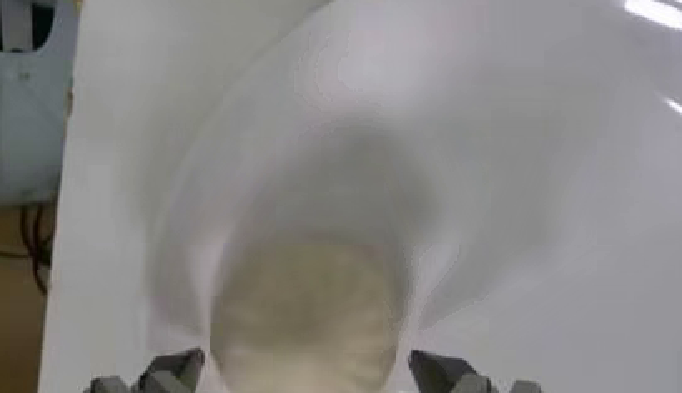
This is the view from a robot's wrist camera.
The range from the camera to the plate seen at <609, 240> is 26.4 centimetres.
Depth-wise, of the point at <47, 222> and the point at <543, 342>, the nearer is the point at <543, 342>.
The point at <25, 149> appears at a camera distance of 77.3 centimetres.
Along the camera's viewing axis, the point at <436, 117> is 26.1 centimetres out.
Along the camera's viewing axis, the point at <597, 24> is 25.8 centimetres out.
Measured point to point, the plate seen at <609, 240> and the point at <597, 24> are 9.6 centimetres apart.
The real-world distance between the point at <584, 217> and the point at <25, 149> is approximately 77.2 centimetres.
